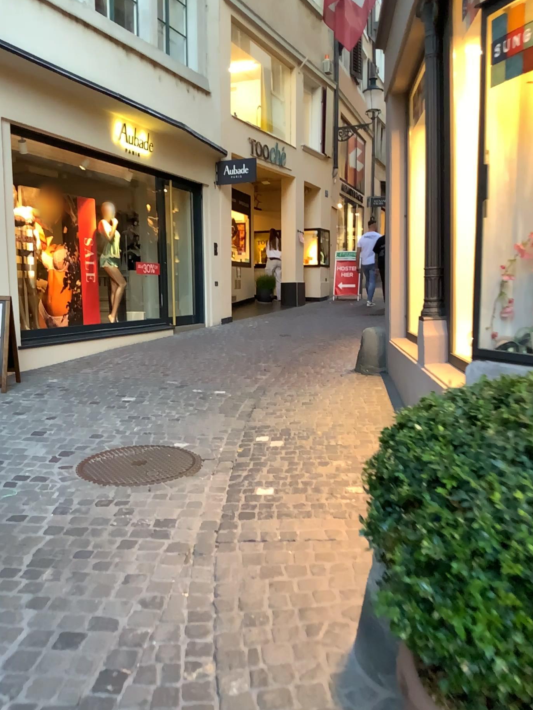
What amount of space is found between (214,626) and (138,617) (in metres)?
0.27

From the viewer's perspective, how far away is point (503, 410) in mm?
1051

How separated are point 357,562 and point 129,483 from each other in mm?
1430

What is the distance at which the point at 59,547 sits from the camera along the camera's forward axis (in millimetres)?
2621

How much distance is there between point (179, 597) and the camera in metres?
2.27

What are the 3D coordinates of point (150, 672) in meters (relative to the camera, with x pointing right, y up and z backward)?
(-0.35, -0.95, -1.85)

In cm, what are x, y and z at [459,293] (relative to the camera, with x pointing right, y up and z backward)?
(115, 36, -370)

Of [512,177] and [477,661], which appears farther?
[512,177]

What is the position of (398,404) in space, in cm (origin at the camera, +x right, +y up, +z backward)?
(104, -39, -491)

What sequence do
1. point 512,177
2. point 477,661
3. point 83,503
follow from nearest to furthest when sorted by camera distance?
1. point 477,661
2. point 512,177
3. point 83,503

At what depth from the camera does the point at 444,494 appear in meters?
0.89

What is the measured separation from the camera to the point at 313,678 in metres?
1.81

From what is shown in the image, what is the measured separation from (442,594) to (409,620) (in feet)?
0.24

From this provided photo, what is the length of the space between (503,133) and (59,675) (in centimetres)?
204

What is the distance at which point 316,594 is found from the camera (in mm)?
2265

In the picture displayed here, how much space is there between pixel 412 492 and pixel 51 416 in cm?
412

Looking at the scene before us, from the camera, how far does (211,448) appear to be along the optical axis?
13.1 feet

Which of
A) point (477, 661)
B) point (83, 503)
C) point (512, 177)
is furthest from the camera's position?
point (83, 503)

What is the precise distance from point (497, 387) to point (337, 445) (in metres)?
2.86

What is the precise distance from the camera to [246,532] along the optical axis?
2.79 metres

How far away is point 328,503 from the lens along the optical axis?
3.08 metres
